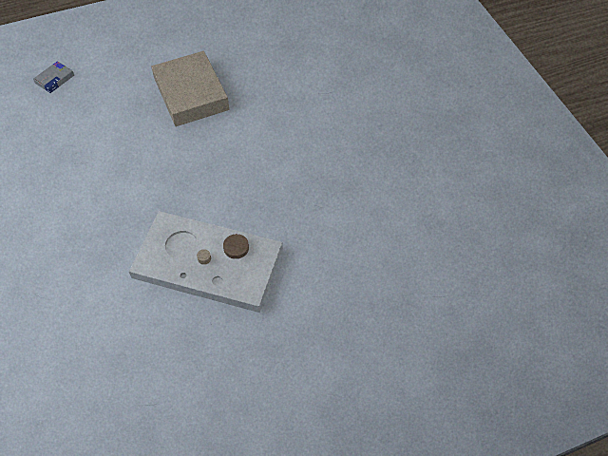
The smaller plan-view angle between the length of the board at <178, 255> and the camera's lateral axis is 16 deg.
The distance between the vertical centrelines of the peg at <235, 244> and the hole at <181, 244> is 7.4 centimetres.
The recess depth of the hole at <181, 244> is 0.5 centimetres.
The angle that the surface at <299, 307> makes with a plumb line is 90 deg.
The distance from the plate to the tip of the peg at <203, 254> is 1.0 centimetres.
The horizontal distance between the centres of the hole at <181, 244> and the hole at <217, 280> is 7.5 centimetres.
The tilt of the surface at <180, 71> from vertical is 90 deg.
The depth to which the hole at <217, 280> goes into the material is 0.4 centimetres.
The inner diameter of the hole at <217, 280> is 1.4 centimetres.
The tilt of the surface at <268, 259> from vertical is 90 deg.
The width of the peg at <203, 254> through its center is 1.8 centimetres.
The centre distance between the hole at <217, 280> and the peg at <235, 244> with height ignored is 5.4 centimetres.
